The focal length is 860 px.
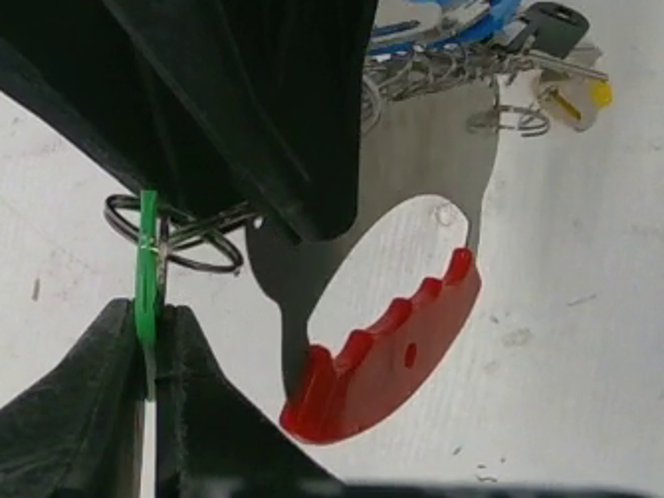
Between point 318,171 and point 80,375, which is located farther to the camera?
point 318,171

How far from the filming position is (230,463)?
8.1 cm

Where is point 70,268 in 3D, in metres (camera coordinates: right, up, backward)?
(-0.136, -0.010, -0.431)

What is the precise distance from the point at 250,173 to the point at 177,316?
2.6cm

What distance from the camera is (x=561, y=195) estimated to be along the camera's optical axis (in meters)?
0.367

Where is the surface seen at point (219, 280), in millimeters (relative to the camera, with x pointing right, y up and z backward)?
(-55, -15, -410)

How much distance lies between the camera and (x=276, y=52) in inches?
4.39

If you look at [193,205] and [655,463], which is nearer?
[193,205]

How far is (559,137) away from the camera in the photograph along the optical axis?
36.6cm

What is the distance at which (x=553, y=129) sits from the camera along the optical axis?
366 millimetres

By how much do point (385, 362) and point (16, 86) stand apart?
0.113 meters

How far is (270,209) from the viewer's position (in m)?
0.130

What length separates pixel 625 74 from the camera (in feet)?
1.174

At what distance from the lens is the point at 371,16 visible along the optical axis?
0.424ft

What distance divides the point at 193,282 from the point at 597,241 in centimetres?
18.0

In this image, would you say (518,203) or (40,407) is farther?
(518,203)

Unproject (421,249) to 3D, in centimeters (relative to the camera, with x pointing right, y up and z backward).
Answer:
(3.7, 0.0, -38.4)

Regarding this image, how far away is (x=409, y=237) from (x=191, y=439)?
30.5 cm

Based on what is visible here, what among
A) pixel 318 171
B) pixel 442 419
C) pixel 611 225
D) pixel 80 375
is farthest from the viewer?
pixel 442 419

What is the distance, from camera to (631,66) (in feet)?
1.171

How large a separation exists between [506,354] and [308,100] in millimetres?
276

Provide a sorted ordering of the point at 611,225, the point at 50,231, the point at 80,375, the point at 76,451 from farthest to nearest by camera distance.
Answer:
the point at 50,231
the point at 611,225
the point at 80,375
the point at 76,451
